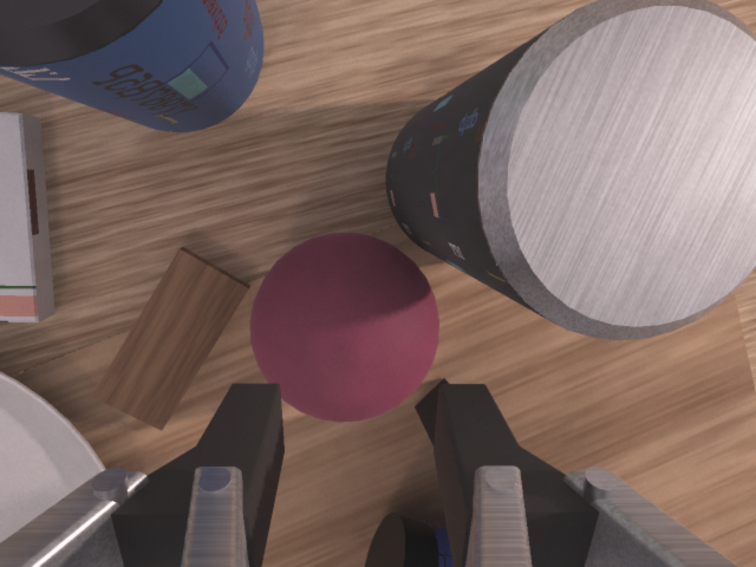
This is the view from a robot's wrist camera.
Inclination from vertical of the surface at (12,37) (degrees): 46
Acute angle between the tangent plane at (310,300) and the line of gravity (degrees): 53
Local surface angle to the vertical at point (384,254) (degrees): 24
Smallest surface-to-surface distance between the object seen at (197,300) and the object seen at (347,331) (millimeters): 13
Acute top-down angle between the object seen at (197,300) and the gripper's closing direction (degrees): 58
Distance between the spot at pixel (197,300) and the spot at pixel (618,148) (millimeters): 161
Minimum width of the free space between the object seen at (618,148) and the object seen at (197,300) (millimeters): 64
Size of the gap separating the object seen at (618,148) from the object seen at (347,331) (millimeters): 7
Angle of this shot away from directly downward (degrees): 13
